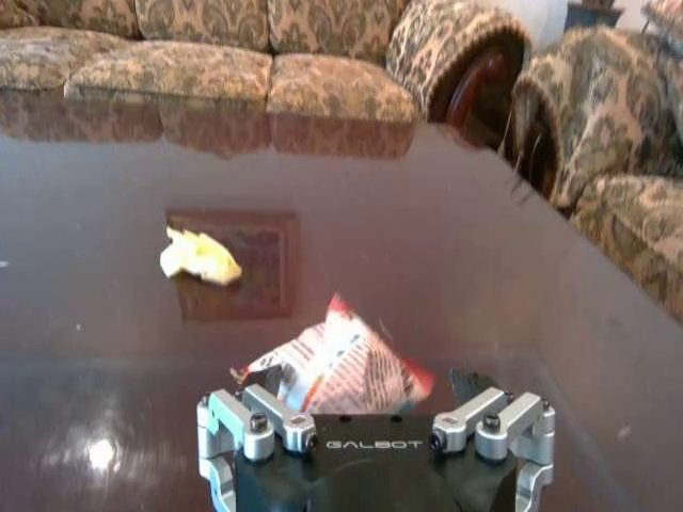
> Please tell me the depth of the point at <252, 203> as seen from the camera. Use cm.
It's 47.2 centimetres away.
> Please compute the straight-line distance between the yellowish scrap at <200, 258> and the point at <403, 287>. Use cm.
Looks like 21.3 centimetres.
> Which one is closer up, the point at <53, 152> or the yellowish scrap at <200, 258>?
The yellowish scrap at <200, 258> is in front.
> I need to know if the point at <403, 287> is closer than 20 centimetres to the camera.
no
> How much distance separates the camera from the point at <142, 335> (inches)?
The depth is 11.3 inches.
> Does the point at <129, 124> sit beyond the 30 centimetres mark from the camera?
yes
